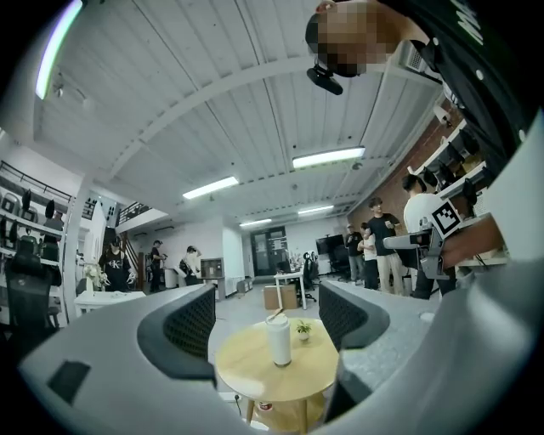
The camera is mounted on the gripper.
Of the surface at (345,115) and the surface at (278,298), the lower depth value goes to the surface at (345,115).
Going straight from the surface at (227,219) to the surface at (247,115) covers 3.67 m.
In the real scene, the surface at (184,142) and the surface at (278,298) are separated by 3.42 m, point to point.
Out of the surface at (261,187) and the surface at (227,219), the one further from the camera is the surface at (227,219).
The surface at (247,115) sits 1.44 m from the camera.
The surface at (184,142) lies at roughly 1.60 m from the camera.
